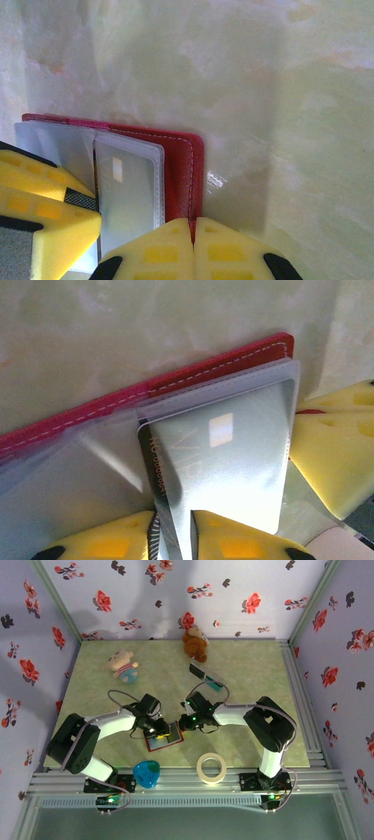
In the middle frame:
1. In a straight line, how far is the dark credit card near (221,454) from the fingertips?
2.9 centimeters
